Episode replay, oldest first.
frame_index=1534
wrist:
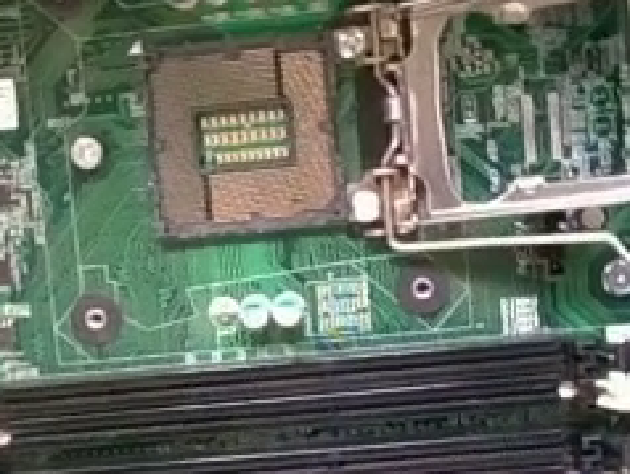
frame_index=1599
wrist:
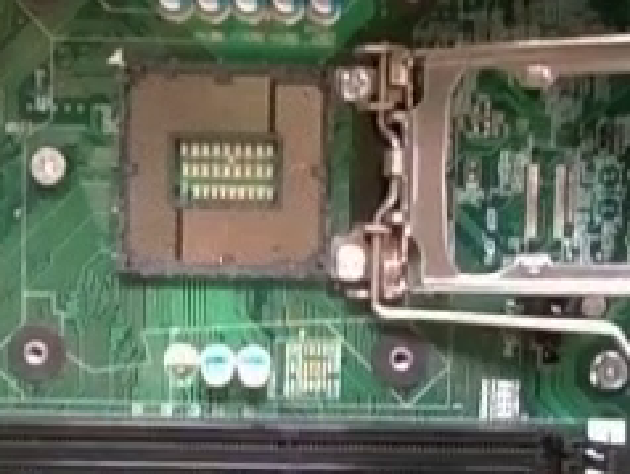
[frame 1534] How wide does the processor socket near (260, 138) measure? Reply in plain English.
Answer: From the image, the width of the processor socket near (260, 138) is estimated at 41 mm.
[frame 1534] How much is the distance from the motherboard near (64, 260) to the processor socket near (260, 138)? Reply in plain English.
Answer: Taking depth into account, the motherboard near (64, 260) and the processor socket near (260, 138) are 53 mm apart.
